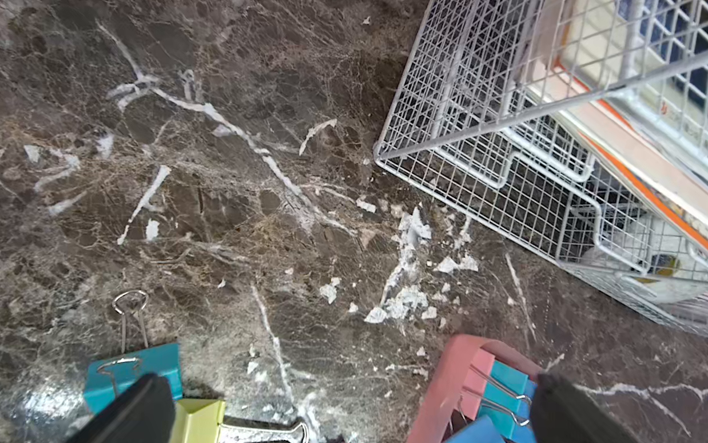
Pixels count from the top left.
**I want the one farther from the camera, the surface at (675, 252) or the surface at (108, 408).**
The surface at (675, 252)

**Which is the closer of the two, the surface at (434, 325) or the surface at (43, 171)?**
The surface at (43, 171)

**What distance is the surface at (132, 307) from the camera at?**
0.256 metres

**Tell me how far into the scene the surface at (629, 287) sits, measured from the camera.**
0.357 metres

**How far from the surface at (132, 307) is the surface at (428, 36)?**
0.306 metres

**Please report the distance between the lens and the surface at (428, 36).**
0.333 metres

